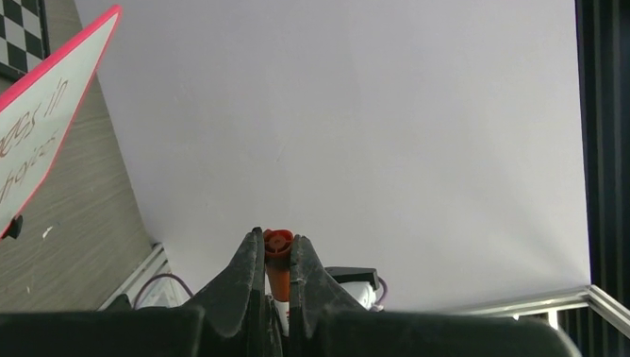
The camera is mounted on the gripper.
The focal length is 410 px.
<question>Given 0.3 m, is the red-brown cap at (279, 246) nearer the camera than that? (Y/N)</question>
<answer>Y.</answer>
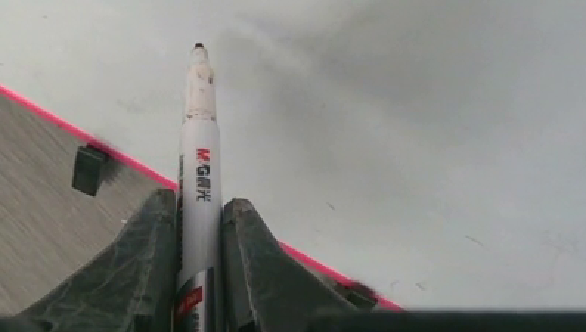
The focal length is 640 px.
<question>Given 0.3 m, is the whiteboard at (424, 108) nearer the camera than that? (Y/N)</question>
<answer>Y.</answer>
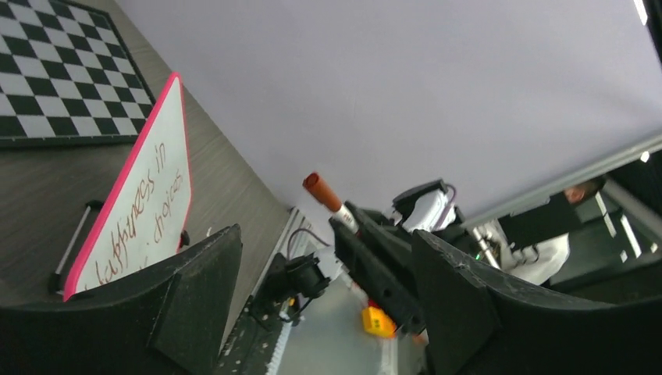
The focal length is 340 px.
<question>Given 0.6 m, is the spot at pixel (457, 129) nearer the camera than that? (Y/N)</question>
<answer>N.</answer>
